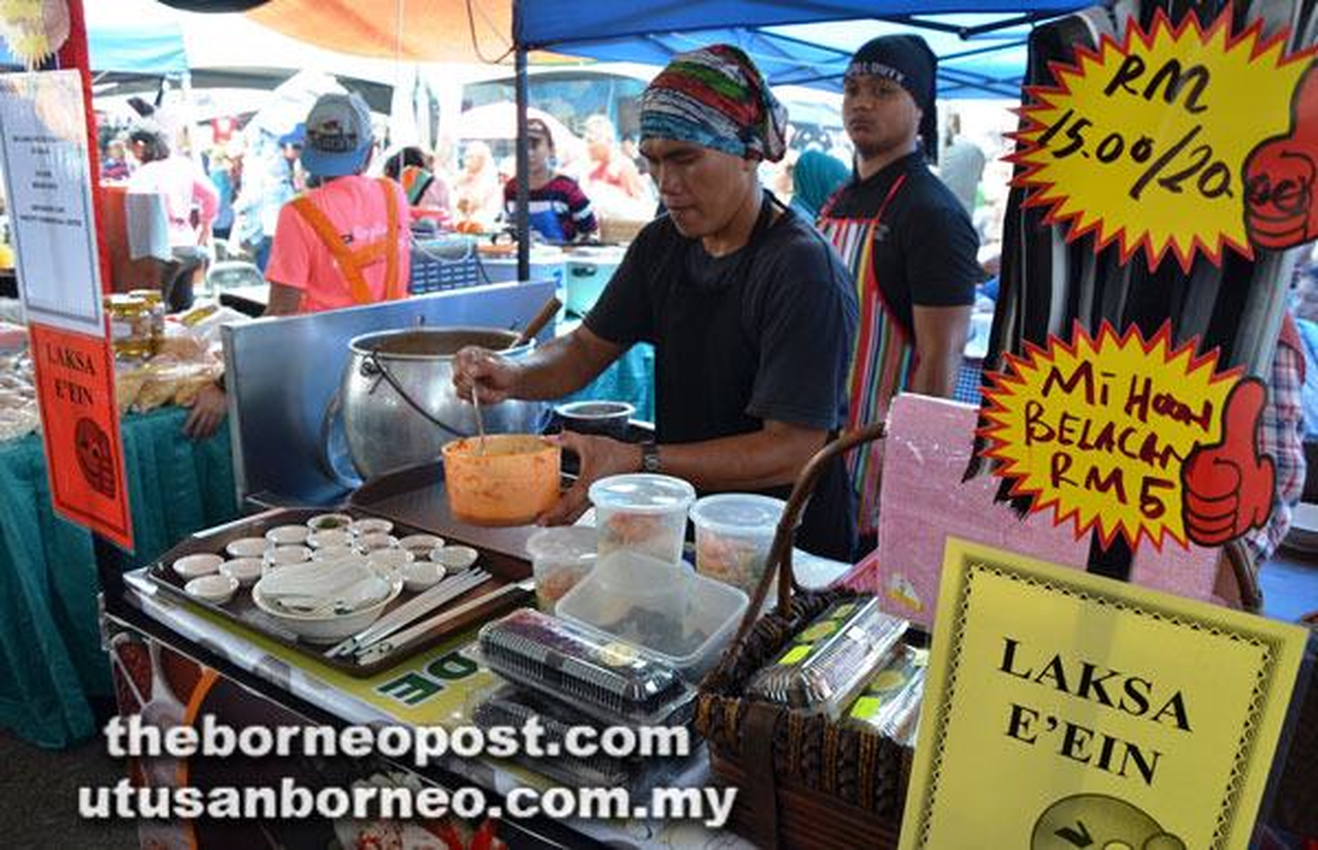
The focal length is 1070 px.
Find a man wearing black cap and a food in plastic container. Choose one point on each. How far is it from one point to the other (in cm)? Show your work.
Man wearing black cap: at (899, 247), depth ≈ 219.6 cm
Food in plastic container: at (556, 734), depth ≈ 106.7 cm
Gap in the image plane ≈ 89.8 cm
Depth gap = 219.6 - 106.7 = 112.9 cm
Straight-line distance = √(gap in the image plane² + depth gap²) = √(89.8² + 112.9²) = 144.3 cm
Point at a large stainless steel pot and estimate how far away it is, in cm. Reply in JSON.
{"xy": [414, 387], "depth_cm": 177.7}
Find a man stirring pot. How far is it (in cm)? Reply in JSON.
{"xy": [712, 312], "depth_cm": 176.0}
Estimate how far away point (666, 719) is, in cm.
107.2
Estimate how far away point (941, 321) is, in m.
2.120
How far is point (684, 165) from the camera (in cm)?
163.2
